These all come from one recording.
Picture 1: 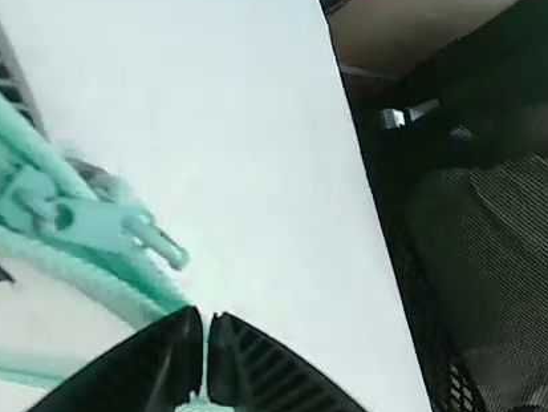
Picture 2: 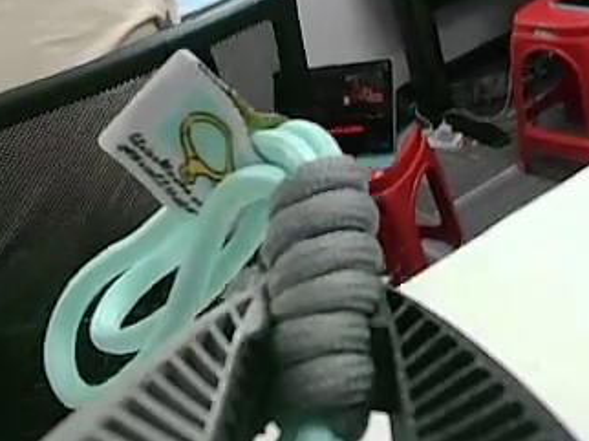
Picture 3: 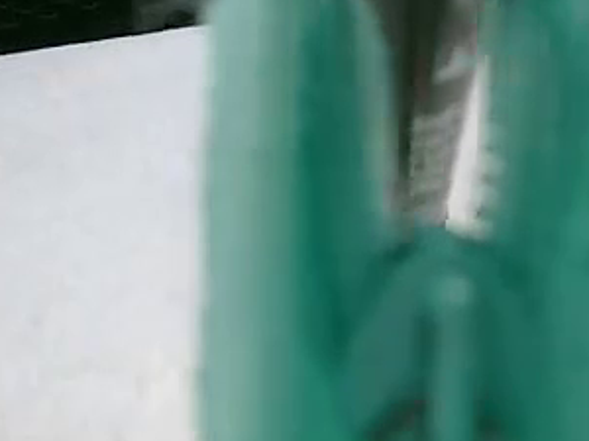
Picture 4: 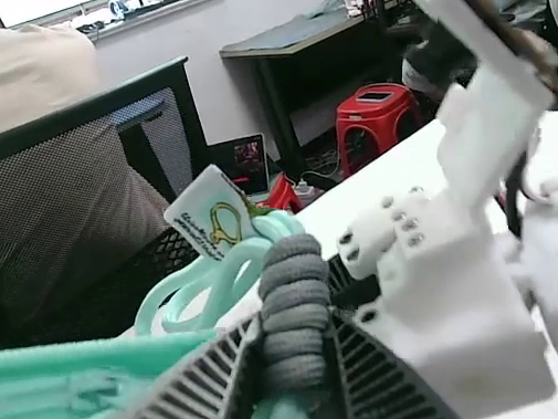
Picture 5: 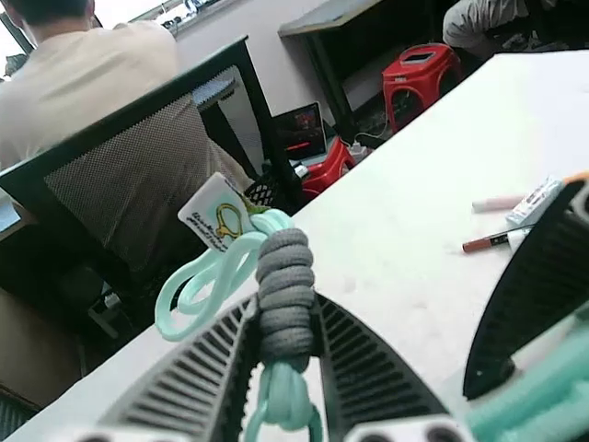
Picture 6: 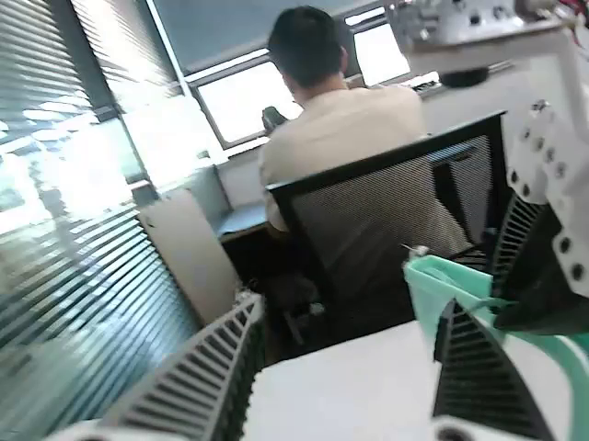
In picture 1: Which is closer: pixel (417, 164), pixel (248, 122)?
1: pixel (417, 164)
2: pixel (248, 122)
2

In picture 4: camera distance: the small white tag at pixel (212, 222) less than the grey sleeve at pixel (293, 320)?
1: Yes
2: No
2

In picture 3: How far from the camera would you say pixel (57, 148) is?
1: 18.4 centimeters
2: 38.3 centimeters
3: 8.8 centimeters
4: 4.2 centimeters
2

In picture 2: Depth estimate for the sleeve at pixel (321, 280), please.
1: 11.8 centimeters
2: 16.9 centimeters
1

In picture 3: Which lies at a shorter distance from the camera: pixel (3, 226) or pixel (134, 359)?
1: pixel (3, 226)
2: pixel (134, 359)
2

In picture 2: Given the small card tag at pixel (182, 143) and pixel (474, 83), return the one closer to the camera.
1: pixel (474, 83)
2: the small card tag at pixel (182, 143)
2

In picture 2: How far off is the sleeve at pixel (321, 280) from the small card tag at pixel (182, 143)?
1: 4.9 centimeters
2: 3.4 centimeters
1

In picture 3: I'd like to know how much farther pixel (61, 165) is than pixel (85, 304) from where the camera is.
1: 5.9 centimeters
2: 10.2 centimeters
1

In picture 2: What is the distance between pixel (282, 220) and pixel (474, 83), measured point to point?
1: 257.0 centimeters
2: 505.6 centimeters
1

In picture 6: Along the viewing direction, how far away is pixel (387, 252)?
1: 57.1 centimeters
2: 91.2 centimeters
2

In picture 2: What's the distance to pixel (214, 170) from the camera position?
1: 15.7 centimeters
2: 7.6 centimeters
1

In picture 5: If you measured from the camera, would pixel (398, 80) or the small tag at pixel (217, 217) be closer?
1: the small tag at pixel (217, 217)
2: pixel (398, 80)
1

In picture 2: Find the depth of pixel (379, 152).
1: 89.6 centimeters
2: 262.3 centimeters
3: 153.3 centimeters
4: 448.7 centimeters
3

